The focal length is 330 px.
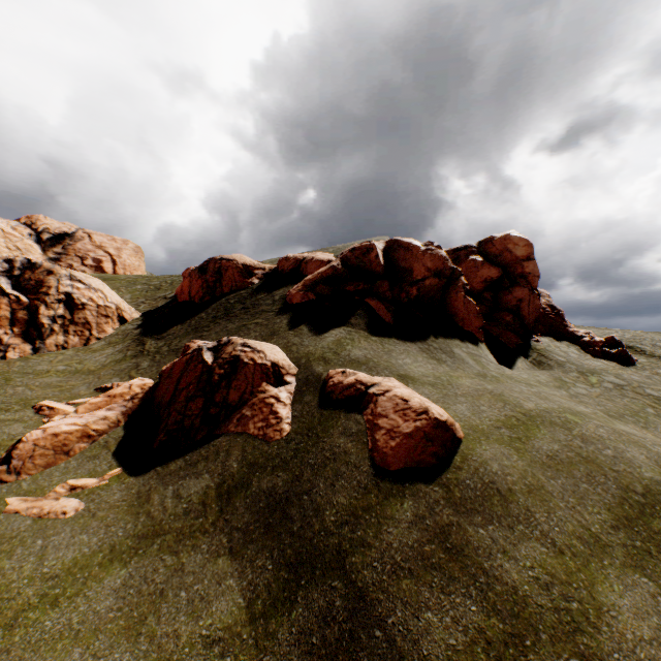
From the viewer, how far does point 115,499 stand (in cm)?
962

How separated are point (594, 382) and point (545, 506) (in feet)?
47.1

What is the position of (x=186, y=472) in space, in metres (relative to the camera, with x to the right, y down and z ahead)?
(-4.45, 4.39, 10.21)

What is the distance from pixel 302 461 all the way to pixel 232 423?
3240 millimetres

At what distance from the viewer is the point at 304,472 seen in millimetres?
9305

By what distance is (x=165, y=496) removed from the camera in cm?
954

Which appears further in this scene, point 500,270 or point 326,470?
point 500,270

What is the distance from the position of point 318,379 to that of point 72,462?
8.69 meters

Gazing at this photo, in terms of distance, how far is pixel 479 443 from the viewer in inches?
379

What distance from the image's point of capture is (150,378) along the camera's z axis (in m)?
16.2

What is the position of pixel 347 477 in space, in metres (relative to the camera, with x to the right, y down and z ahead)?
(0.46, 3.97, 8.91)

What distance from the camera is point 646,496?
29.8ft

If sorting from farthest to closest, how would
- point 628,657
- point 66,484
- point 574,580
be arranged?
point 66,484 → point 574,580 → point 628,657

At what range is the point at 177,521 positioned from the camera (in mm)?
8797

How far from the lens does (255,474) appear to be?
31.5 feet

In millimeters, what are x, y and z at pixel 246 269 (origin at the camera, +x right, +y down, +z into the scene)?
(-6268, -4576, 24609)

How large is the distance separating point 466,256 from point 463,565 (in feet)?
78.7

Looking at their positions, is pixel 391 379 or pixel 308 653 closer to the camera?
pixel 308 653

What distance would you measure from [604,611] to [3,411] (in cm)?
1982

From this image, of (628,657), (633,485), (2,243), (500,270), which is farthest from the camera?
(2,243)

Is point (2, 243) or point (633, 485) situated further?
point (2, 243)

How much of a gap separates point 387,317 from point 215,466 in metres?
10.4

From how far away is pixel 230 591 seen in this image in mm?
7199
